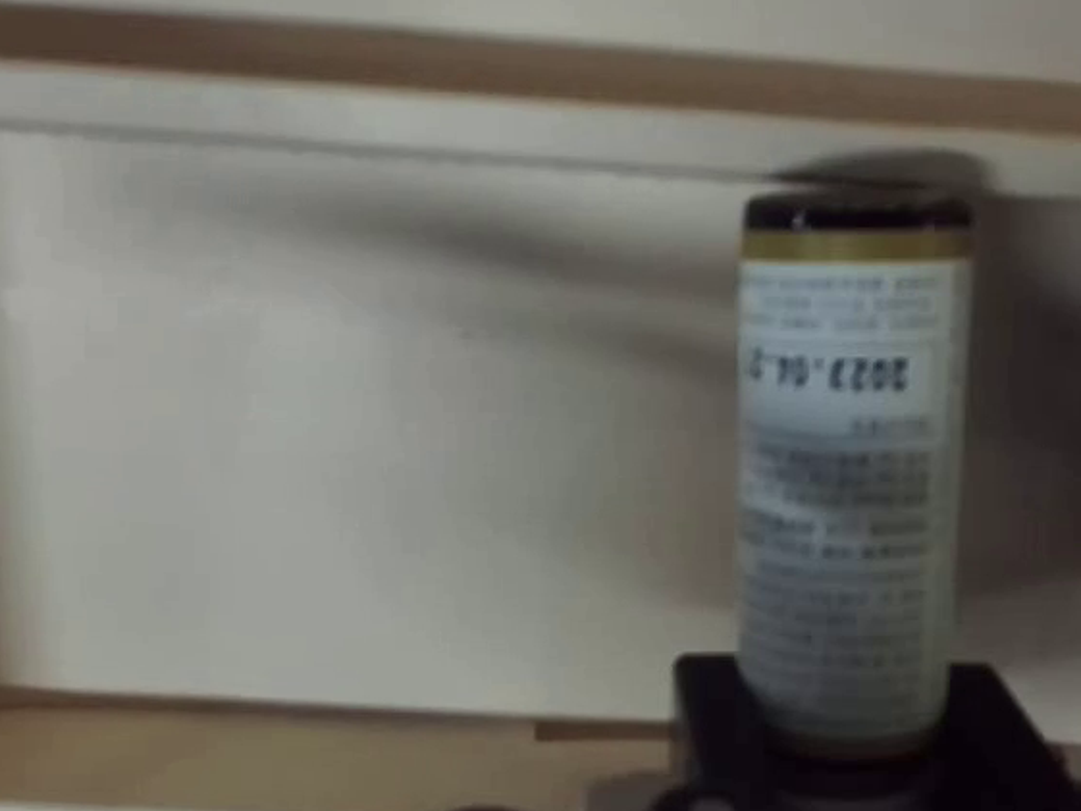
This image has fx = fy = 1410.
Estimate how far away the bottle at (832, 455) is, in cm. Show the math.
Real size ≈ 2.3 cm
Edge pixels: (739, 449), (960, 464)
Size in the image = √((960 - 739)² + (464 - 449)²) = 222 px
Depth = focal length × real size / size in the image = 1410 × 2.3 / 222 = 14.6 cm
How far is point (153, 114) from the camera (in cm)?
15.2
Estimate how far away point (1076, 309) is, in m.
0.18
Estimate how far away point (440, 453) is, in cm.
19.0
